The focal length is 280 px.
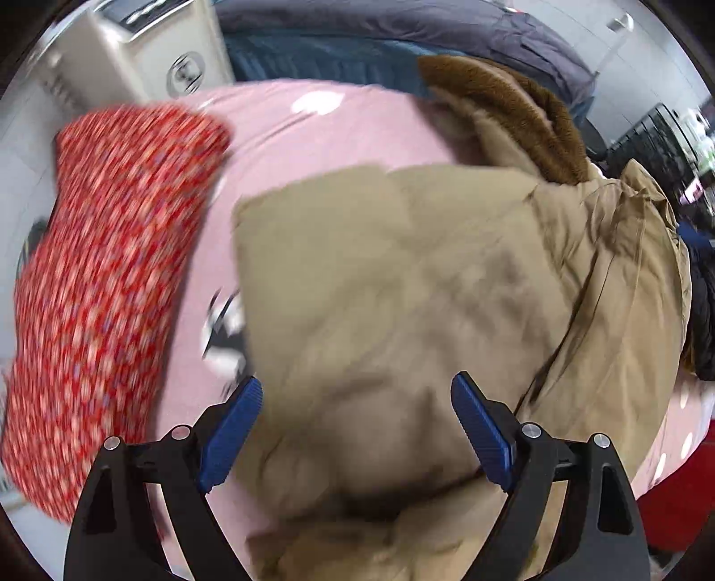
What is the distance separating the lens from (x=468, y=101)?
0.255m

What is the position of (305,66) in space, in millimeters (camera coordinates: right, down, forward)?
(-208, -931, 791)

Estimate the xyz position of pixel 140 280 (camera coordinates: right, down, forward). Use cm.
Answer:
(-17.8, -1.5, 17.3)

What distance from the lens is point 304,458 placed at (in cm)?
14.3

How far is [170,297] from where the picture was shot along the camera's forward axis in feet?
0.638

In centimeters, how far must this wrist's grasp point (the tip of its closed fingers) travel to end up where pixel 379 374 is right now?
1.7

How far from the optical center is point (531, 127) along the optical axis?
0.786 feet

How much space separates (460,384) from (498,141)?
29.4 centimetres

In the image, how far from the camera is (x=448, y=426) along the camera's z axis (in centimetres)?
13.1

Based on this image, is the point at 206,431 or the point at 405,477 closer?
the point at 206,431

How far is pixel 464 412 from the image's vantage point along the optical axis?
3.60 inches

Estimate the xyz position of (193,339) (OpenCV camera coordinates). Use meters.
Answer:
(-0.165, 0.041, 0.238)

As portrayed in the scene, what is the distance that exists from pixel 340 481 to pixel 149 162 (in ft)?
1.036

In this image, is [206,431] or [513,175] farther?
[513,175]

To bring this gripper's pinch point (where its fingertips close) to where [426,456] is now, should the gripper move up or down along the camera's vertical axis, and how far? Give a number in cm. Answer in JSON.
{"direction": "down", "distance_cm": 5.3}

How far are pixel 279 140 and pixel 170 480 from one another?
1.163 feet

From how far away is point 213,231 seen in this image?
0.263m

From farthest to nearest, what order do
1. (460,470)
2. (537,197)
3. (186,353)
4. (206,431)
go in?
(186,353)
(537,197)
(460,470)
(206,431)

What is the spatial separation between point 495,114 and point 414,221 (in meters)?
0.220

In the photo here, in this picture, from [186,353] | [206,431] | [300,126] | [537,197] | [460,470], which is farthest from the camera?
[300,126]

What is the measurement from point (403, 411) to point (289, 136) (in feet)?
1.087

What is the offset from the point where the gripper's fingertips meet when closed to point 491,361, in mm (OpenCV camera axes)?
(77, 1, 12)

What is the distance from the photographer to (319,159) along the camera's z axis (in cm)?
29.0

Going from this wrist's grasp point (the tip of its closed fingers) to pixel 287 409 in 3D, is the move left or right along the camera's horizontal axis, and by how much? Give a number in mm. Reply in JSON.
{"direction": "left", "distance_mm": 41}

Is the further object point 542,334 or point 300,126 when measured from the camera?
point 300,126

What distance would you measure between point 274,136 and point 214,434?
1.131ft

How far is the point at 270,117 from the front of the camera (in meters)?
0.305
